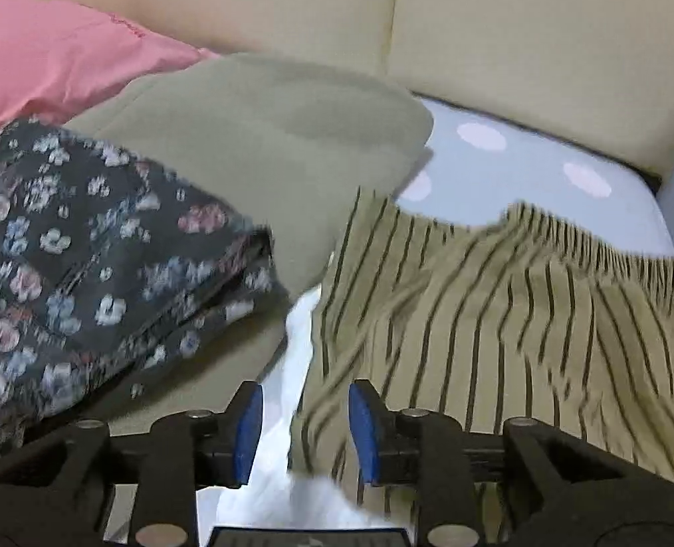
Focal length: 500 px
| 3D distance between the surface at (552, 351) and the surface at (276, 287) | 6.0 in |
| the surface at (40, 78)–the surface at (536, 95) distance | 23.8 in |
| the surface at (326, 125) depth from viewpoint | 16.6 in |
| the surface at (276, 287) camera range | 10.9 in |
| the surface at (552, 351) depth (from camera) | 7.3 in |
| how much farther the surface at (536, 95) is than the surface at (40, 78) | 6.1 in |
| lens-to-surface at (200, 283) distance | 9.9 in |
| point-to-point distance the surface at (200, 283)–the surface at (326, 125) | 8.8 in |
